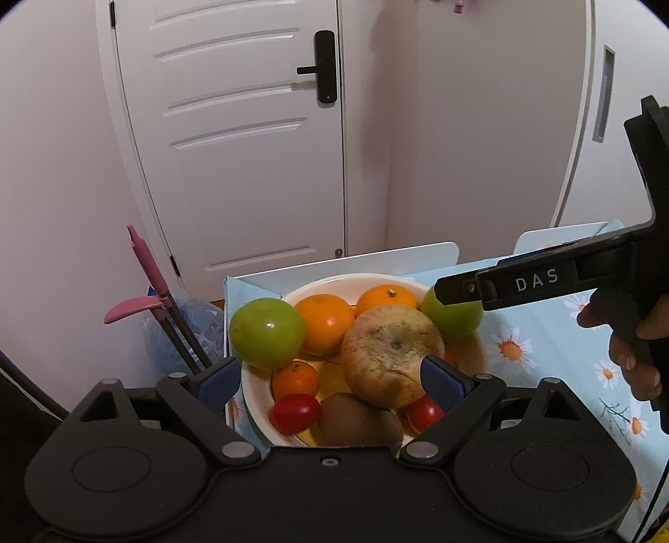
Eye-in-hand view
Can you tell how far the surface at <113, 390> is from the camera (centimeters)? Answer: It's roughly 7.8 cm from the lens.
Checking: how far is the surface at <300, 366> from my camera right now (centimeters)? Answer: 23.4 cm from the camera.
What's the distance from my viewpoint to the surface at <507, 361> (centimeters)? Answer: Estimated at 26.6 cm.
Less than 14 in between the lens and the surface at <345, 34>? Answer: no
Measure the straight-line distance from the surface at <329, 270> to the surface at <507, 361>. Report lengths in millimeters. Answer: Roughly 206 mm.
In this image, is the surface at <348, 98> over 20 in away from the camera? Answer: yes
